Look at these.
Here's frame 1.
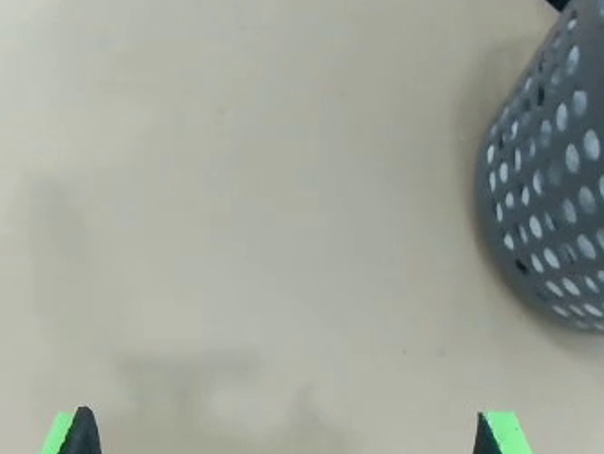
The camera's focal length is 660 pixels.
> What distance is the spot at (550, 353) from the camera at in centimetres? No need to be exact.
45 cm.
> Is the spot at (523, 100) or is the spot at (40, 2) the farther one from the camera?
The spot at (40, 2).
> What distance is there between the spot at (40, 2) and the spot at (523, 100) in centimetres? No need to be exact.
34 cm.
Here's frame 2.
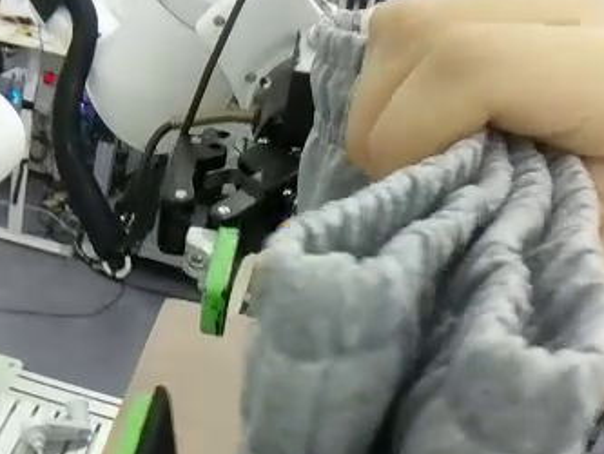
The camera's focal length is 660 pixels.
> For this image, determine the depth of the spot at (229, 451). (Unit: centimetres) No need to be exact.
66 cm.
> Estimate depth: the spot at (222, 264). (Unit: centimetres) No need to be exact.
24 cm.
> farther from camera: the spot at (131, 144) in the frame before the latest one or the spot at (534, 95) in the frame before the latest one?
The spot at (131, 144) in the frame before the latest one.
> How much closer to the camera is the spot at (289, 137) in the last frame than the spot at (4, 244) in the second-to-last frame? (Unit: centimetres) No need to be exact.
10 cm.
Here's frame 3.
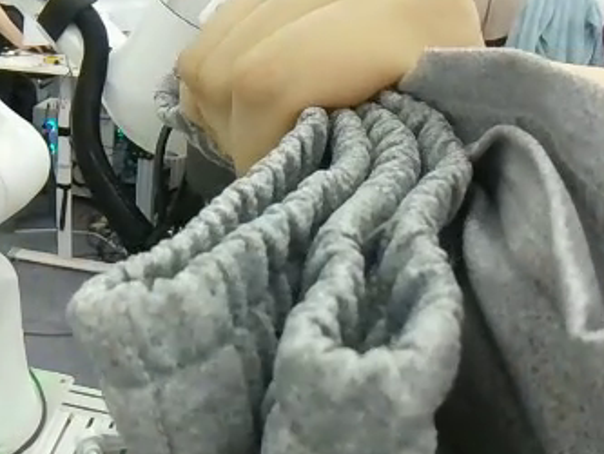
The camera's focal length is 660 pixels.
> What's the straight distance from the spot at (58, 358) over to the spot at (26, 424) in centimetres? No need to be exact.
139 cm.
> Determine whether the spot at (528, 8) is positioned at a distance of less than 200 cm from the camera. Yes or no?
No.
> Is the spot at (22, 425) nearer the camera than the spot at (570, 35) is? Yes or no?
Yes.
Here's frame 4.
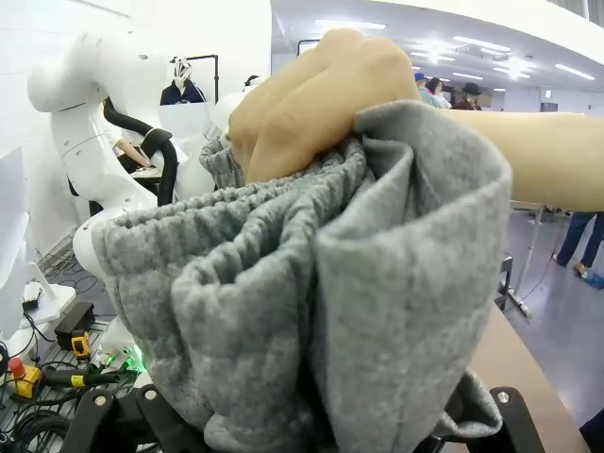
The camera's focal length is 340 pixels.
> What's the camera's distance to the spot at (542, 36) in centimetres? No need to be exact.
316 cm.
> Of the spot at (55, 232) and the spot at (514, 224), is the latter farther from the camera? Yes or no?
Yes.
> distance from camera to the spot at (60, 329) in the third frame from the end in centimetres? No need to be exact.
213 cm.
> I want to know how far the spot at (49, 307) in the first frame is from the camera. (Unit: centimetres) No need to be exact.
39 cm.
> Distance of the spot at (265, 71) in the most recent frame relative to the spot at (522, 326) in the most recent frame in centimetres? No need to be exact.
371 cm.
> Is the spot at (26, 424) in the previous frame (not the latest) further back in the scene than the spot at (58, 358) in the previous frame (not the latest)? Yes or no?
No.
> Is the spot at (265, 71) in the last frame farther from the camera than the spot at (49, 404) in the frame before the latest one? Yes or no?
Yes.
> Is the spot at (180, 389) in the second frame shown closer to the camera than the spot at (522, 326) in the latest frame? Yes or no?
Yes.
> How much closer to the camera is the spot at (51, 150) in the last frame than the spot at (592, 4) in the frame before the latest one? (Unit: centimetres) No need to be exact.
96 cm.
